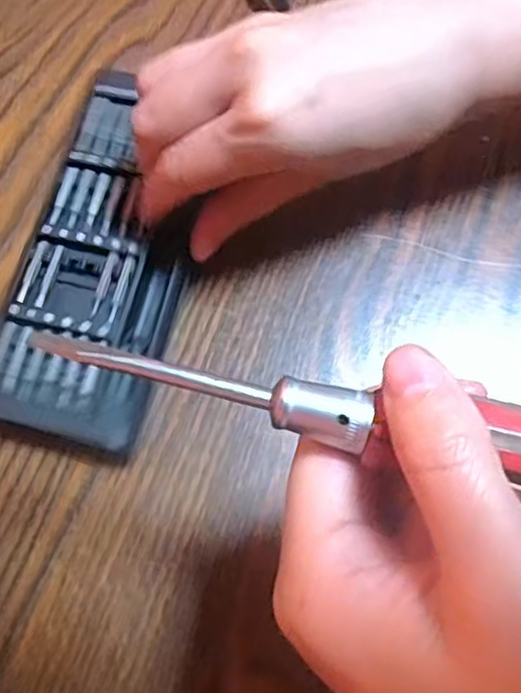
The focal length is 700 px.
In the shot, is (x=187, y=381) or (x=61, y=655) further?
(x=61, y=655)

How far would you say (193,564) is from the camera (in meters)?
0.241

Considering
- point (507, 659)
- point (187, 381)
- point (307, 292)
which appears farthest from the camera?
point (307, 292)

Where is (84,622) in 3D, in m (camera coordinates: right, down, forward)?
(-0.058, 0.090, 0.233)

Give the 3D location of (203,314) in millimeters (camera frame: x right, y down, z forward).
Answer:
(-22, -13, 270)

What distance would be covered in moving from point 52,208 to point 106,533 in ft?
0.408

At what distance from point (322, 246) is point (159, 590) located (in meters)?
0.142

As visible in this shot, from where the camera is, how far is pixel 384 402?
5.90 inches

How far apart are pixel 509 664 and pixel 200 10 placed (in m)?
0.301

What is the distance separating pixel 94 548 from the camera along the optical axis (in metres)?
0.241

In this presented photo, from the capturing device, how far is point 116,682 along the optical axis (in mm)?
226

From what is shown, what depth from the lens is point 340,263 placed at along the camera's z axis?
28.1cm

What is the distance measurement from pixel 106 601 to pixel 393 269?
0.161 meters

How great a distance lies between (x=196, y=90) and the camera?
217 mm

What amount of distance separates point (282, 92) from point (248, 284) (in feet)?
0.292

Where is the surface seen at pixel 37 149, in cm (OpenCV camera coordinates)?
(-9.7, -8.6, 29.6)

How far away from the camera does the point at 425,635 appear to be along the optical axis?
0.137m

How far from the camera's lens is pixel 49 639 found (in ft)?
0.754

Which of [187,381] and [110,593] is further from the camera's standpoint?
[110,593]

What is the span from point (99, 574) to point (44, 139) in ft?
0.598

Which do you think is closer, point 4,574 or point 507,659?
point 507,659

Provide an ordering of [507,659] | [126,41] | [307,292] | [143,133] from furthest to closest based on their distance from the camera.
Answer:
[126,41] > [307,292] > [143,133] > [507,659]

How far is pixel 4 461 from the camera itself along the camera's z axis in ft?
0.817
